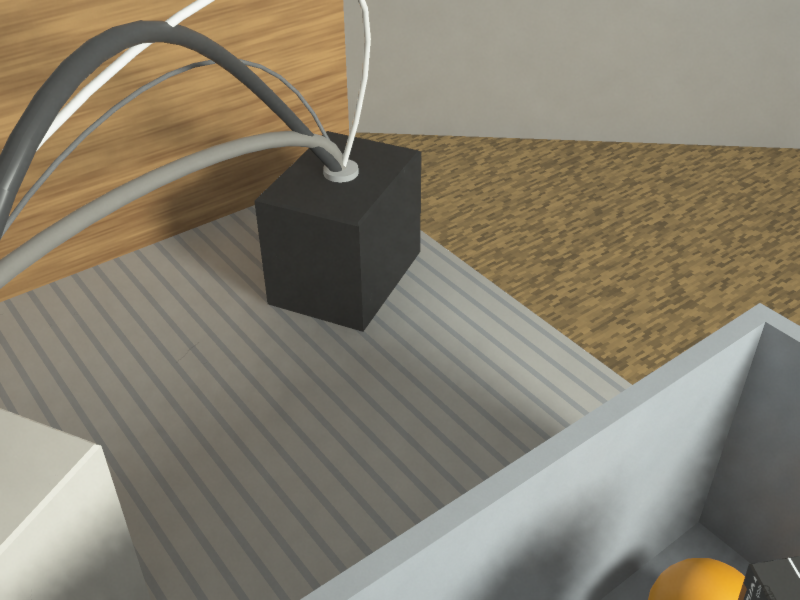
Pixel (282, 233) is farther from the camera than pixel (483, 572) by 28.2 centimeters.
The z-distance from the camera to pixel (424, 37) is 266.1 centimeters.
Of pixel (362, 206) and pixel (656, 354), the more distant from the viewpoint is pixel (656, 354).
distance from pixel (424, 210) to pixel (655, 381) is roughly 211.9 centimeters
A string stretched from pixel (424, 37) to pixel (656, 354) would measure 121.2 centimeters.
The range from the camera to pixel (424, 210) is 252.3 centimeters.
